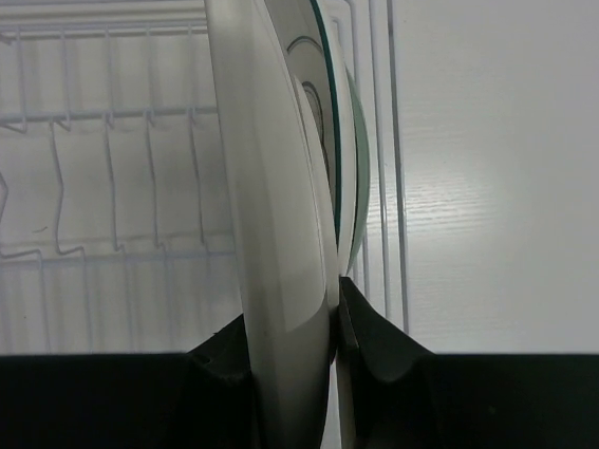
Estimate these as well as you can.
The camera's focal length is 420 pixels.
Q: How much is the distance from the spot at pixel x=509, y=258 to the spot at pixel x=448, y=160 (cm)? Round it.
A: About 10 cm.
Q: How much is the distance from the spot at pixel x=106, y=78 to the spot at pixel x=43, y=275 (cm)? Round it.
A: About 16 cm.
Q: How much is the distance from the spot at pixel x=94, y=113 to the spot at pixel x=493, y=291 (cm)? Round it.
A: About 36 cm.
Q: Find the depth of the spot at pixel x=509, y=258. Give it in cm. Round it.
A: About 35 cm.
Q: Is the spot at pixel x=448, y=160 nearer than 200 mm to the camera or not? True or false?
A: False.
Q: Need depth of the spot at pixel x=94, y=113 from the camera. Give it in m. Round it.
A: About 0.33 m.
